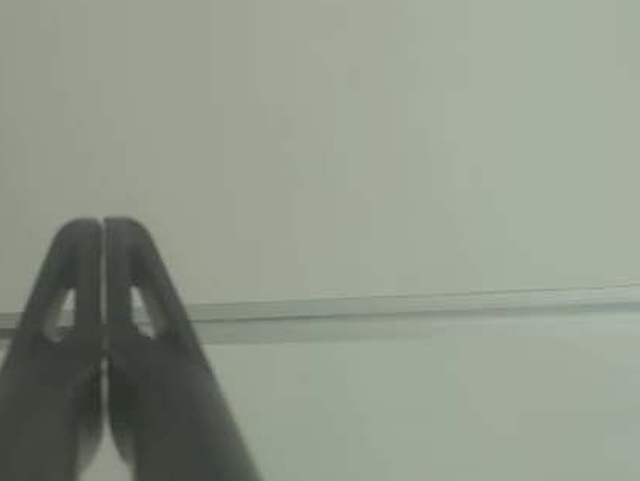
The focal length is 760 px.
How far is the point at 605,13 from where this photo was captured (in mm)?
665

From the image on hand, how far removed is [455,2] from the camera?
2.087 feet

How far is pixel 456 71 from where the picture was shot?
66.5cm

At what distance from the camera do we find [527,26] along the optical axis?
2.151 ft

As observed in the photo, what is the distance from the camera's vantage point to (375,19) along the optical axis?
2.069 feet
